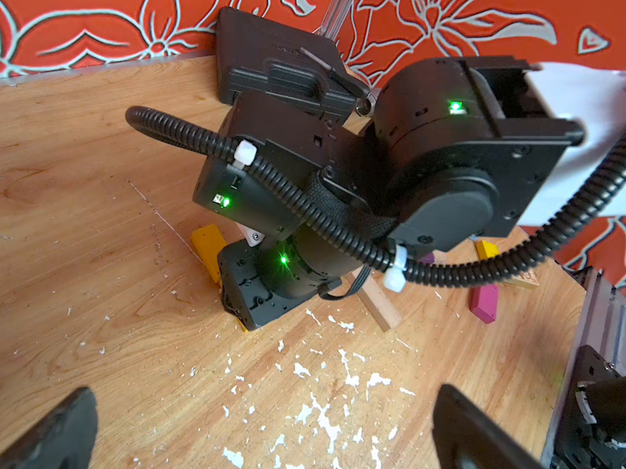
What side-to-side motion aligns the claw with the yellow block at [207, 239]?
[A] right 0.065 metres
[B] left 0.065 metres
B
